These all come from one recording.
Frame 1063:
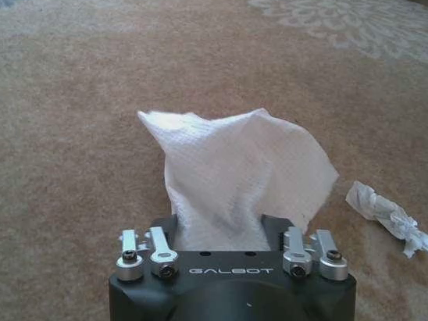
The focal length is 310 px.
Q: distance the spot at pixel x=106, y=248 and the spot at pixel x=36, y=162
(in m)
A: approx. 0.103 m
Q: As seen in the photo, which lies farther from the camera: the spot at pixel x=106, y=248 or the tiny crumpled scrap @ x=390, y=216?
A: the tiny crumpled scrap @ x=390, y=216
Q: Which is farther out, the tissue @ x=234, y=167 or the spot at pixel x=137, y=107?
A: the spot at pixel x=137, y=107
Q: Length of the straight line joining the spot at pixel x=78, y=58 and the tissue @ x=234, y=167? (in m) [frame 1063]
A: approx. 0.256 m
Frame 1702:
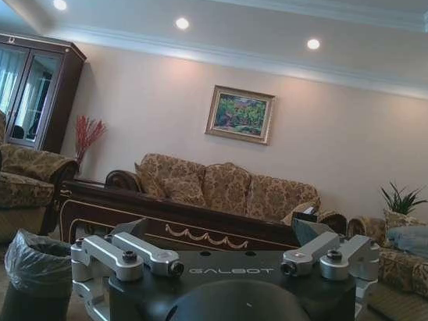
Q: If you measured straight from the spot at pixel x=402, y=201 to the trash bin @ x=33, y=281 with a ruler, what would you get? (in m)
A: approx. 3.448 m
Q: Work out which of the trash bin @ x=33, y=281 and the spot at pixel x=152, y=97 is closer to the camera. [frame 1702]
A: the trash bin @ x=33, y=281
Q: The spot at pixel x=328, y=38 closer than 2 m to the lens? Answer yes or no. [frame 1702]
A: no
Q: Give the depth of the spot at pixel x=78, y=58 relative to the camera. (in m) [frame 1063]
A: approx. 0.364 m
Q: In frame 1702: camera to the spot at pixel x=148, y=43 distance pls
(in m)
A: approx. 3.921 m
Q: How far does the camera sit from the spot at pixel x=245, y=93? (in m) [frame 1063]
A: approx. 0.366 m
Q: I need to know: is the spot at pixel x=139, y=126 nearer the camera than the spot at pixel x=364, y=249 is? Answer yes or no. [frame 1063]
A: no
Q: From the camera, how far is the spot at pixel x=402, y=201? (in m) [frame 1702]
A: approx. 3.264 m
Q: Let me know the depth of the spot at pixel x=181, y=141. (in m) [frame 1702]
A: approx. 3.735 m
